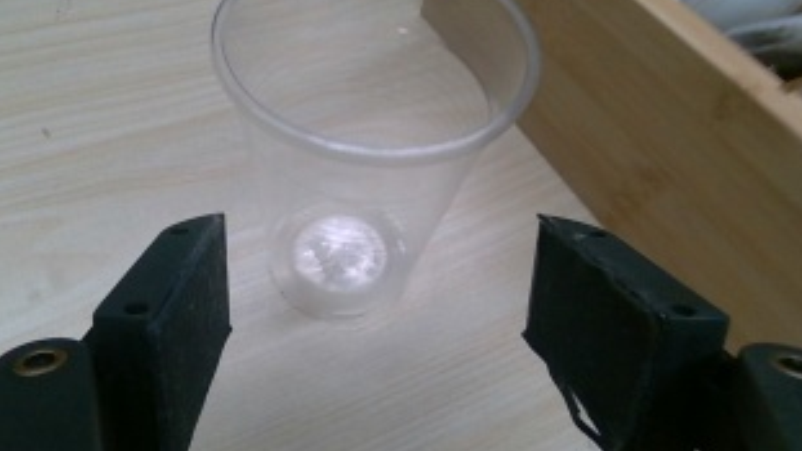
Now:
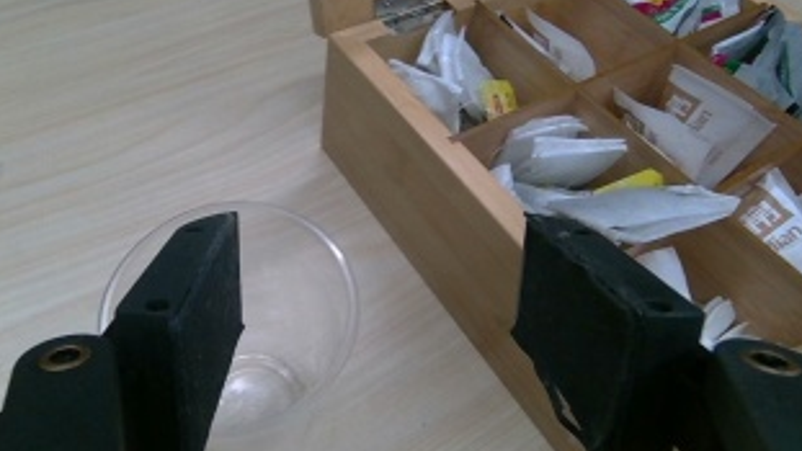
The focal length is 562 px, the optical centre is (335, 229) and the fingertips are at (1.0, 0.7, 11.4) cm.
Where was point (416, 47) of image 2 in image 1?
out of view
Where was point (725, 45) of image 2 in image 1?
out of view
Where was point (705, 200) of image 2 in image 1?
out of view
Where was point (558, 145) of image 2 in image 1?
out of view
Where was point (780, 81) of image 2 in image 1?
out of view
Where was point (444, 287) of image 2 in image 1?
[568, 151]
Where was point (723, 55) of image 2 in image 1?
out of view
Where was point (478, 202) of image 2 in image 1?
[654, 19]
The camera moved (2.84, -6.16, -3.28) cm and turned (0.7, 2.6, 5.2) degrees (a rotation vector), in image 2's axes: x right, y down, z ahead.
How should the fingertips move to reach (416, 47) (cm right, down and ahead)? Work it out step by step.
Same point in image 1: out of view, so can't triangulate
Estimated depth ≈ 26.9 cm
Right of the camera = (x - centre x) × depth / focal length = (416 - 335) × 26.9 / 562 = 3.9 cm
Down from the camera = (y - centre y) × depth / focal length = (47 - 229) × 26.9 / 562 = -8.7 cm
From the fingertips = (right, down, depth) - fingertips = (3.9, -8.7, 26.9) - (1.0, 0.7, 11.4) = (2.9, -9.4, 15.5) cm
Would closing now pinch that exact spot? no
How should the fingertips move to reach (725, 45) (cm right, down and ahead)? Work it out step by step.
Same point in image 1: out of view, so can't triangulate
Estimated depth ≈ 26.7 cm
Right of the camera ≈ 18.8 cm
Down from the camera ≈ -8.9 cm
From the fingertips = (right, down, depth) - fingertips = (18.8, -8.9, 26.7) - (1.0, 0.7, 11.4) = (17.8, -9.6, 15.3) cm
Would closing now pinch that exact spot? no
